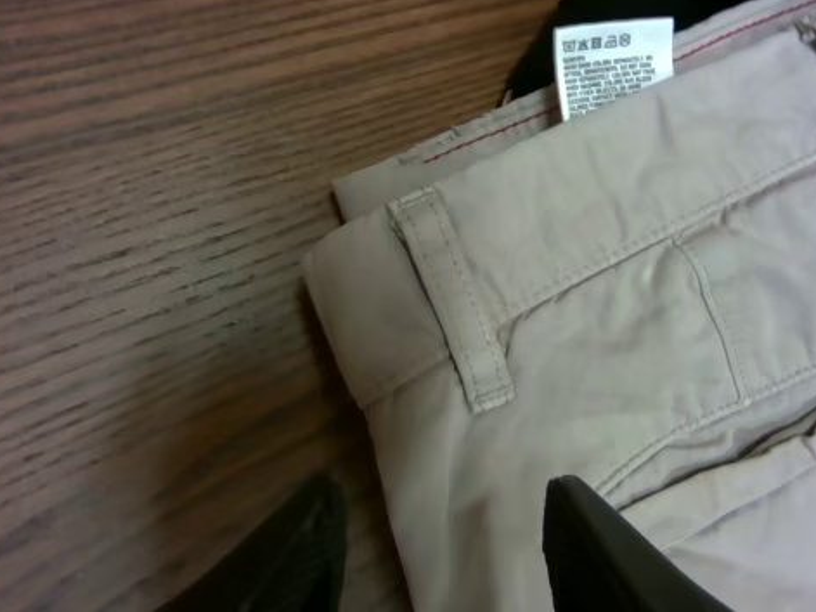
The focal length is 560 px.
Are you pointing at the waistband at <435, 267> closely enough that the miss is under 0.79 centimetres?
no

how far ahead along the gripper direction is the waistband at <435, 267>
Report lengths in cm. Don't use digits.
six centimetres

